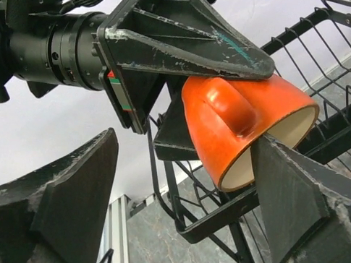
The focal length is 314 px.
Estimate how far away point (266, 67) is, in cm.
14.5
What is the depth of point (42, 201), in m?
0.07
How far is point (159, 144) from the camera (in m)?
0.21
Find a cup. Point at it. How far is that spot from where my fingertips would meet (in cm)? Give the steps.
Where the fingertips would meet: at (183, 134), depth ≈ 15.0 cm
Cup: at (243, 121), depth ≈ 13.0 cm
Ahead = object depth - fingertip depth = 13.0 - 15.0 = -2.0 cm
Right of the fingertips ≈ 2.5 cm
Down from the fingertips ≈ -0.8 cm
Distance = √(ahead² + right² + down²) = √((-2.0)² + 2.5² + (-0.8)²) = 3.3 cm
